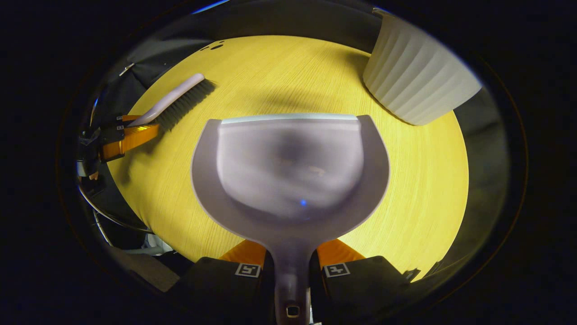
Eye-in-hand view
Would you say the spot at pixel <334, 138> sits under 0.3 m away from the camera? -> Yes.
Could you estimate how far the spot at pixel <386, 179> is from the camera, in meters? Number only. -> 0.113
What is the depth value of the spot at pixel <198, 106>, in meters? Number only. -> 0.201
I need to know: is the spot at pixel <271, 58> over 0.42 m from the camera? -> No.
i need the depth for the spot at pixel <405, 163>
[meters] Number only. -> 0.174
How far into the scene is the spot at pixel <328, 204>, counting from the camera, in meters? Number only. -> 0.147
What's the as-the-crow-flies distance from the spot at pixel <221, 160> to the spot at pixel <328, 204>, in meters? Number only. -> 0.139
